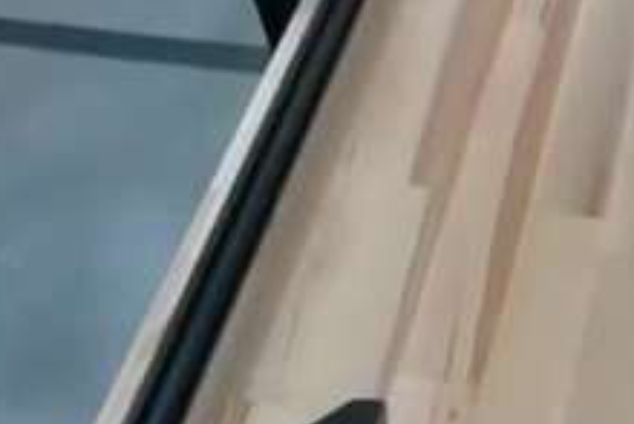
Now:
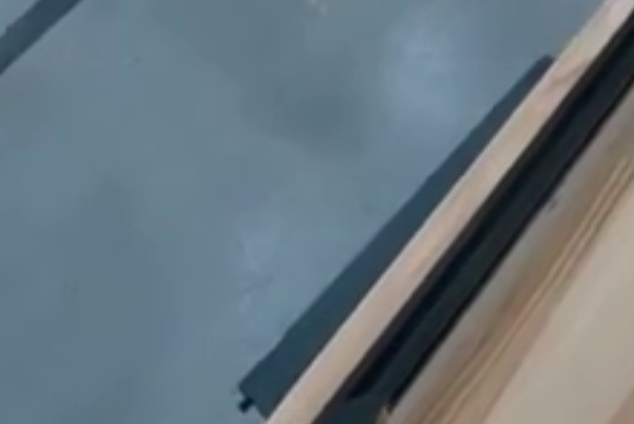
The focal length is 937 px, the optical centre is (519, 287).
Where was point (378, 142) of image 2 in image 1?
[108, 377]
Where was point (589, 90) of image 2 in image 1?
[174, 348]
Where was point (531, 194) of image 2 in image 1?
out of view
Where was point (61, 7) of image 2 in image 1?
out of view
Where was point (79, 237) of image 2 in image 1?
out of view
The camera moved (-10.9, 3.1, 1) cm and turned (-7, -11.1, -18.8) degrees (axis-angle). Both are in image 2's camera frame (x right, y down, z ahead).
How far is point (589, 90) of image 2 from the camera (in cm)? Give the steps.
Match in image 1: (174, 348)
Lens distortion: small
With the camera's turn undone = (174, 348) rotated by (7, 11.1, 18.8) degrees = (382, 154)
Disparity in x = 382 - 589 = -207 px
Pixels from centre = 382 - 519 = -137 px
Depth = (focal length * move right - pixels from centre * move ahead) / disparity = (937 * (-10.9) - (-137) * 1) / (-207) = (-10213.3 - (-137)) / (-207) = -10076.3 / (-207) = 48.7 cm
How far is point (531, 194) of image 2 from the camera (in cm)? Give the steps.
Match in image 1: out of view, so can't triangulate
Depth by eye ≈ 46.0 cm
